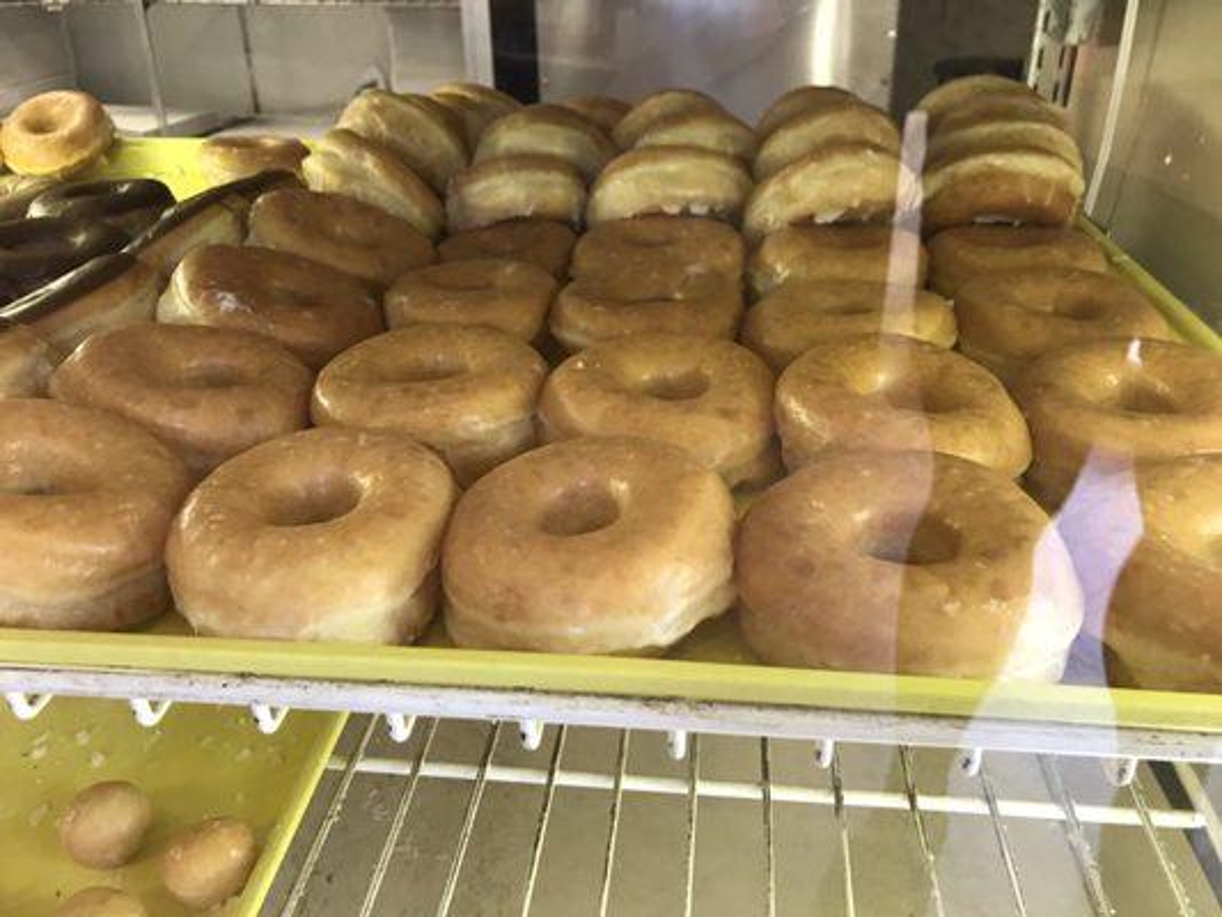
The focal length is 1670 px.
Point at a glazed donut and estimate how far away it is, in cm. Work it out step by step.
Pixel: (906, 571)
Endpoints: (737, 549), (1081, 594)
Apparent size = √((1081 - 737)² + (594 - 549)²) = 347 px
Actual size ≈ 10.1 cm
Depth = focal length × actual size / apparent size = 1670 × 10.1 / 347 = 48.6 cm
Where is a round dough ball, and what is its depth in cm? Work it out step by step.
Pixel: (106, 824)
Endpoints: (69, 856), (143, 792)
Apparent size = √((143 - 69)² + (856 - 792)²) = 98 px
Actual size ≈ 3.1 cm
Depth = focal length × actual size / apparent size = 1670 × 3.1 / 98 = 52.8 cm
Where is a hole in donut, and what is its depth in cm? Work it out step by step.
Pixel: (911, 539)
Endpoints: (863, 537), (957, 542)
Apparent size = √((957 - 863)² + (542 - 537)²) = 94 px
Actual size ≈ 2.9 cm
Depth = focal length × actual size / apparent size = 1670 × 2.9 / 94 = 51.5 cm
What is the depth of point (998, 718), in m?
0.438
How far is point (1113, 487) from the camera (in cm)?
51.8
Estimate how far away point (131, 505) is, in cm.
52.2
